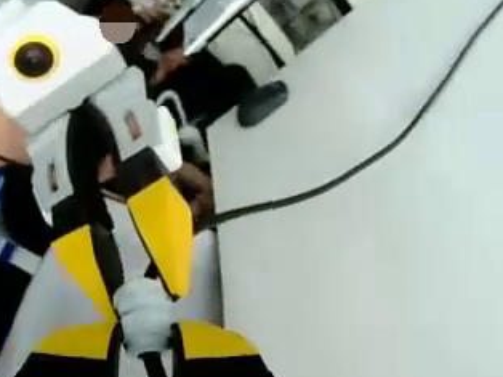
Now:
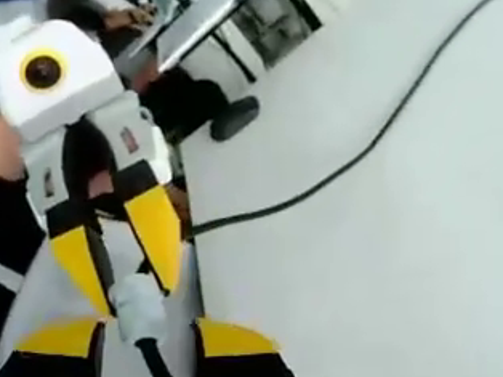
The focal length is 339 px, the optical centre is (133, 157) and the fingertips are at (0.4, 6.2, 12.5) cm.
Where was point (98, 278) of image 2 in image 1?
[103, 280]
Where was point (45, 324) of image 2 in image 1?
[64, 325]
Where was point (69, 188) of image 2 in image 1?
[74, 181]
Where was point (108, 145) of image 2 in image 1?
[111, 131]
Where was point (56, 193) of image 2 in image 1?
[61, 187]
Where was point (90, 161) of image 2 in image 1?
[95, 148]
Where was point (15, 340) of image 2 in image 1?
[33, 340]
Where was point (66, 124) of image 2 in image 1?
[69, 109]
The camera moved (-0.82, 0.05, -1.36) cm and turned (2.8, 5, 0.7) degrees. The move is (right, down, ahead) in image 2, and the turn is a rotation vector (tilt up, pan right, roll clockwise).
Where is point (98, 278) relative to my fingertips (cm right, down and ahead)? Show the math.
Same point in image 1: (103, 280)
Lens distortion: small
Without the rotation = (103, 280) rotated by (-2.8, -5, -0.7) degrees = (74, 301)
Shift in x = 74 - 98 = -24 px
Pixels from centre = 74 - 133 = -59 px
Depth = (focal length × move right - pixels from centre × move ahead) / shift = (339 × (-0.82) - (-59) × (-1.36)) / (-24) = (-277.98 - 80.24) / (-24) = -358.22 / (-24) = 14.9 cm
Right of the camera ≈ -1.6 cm
Down from the camera ≈ 5.6 cm
From the fingertips = (right, down, depth) - fingertips = (-1.6, 5.6, 14.9) - (0.4, 6.2, 12.5) = (-2.0, -0.6, 2.4) cm
If I closed now, would that point be between the fingertips? no
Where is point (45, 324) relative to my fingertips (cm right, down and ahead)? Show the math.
Same point in image 1: (64, 325)
Lens distortion: too large to triangulate
Estimated depth ≈ 29.1 cm
Right of the camera ≈ -8.5 cm
Down from the camera ≈ 16.1 cm
From the fingertips = (right, down, depth) - fingertips = (-8.5, 16.1, 29.1) - (0.4, 6.2, 12.5) = (-8.9, 9.9, 16.6) cm
If I closed now, would that point be between the fingertips? no
